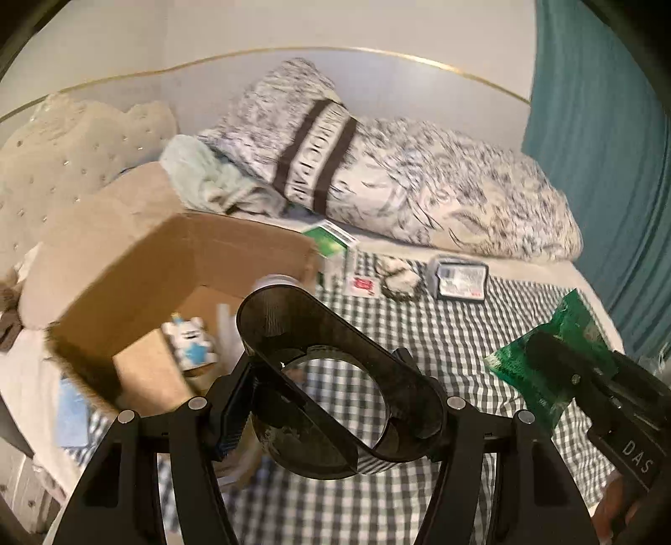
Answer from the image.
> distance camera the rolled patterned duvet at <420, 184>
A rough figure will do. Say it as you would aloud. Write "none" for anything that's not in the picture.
Fifty-three centimetres
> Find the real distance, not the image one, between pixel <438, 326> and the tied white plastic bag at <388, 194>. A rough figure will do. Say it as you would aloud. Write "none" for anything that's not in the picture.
none
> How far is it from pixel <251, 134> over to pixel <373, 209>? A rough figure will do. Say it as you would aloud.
Thirty-five centimetres
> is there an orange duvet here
Nope
